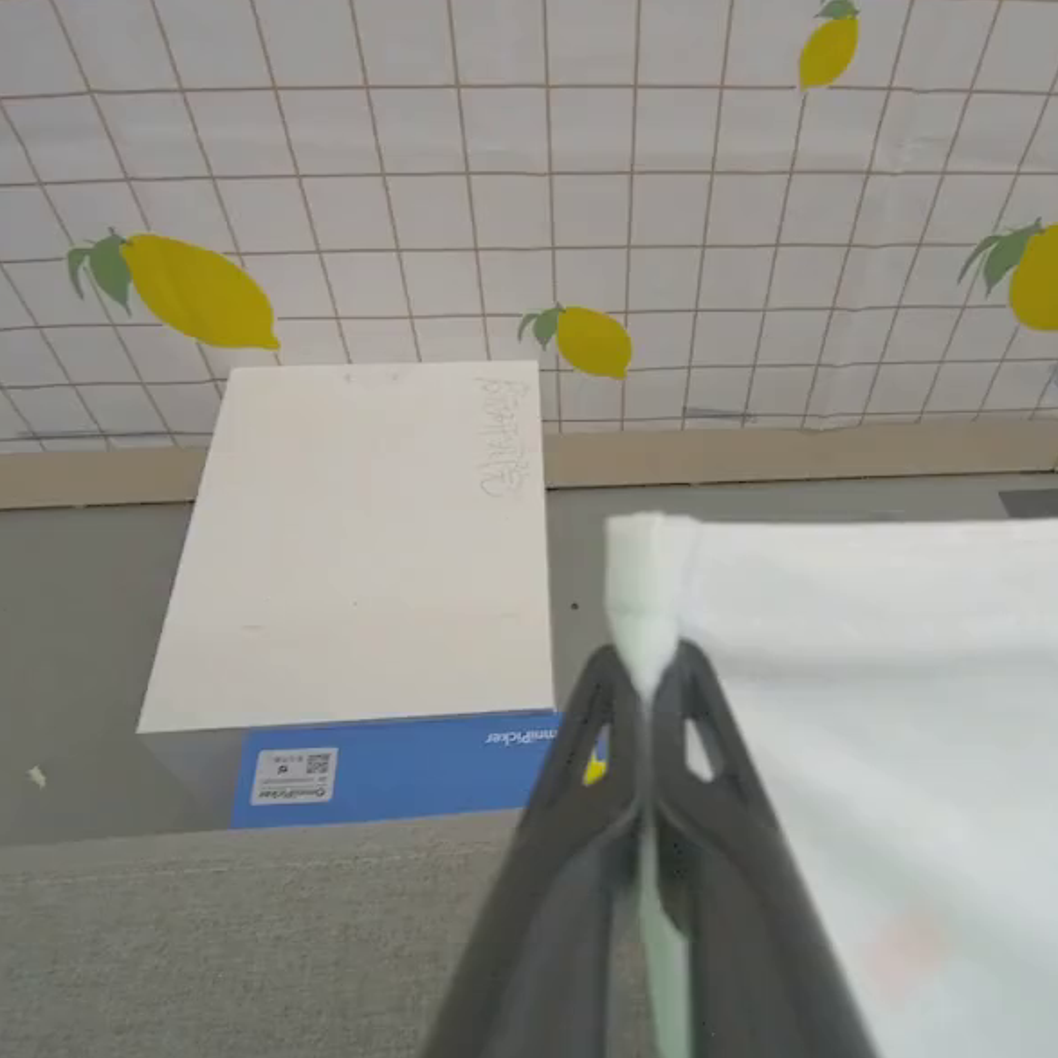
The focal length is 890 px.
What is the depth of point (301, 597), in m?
0.527
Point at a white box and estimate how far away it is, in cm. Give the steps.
Location: (364, 597)
Edges: (173, 588), (546, 574)
Size in pixels = sqrt((546 - 173)**2 + (588 - 574)**2) = 373 px
Real size ~ 22.3 cm
Depth = focal length * real size / size in pixels = 890 * 22.3 / 373 = 53.2 cm
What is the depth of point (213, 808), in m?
0.529
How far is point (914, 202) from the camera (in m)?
0.574
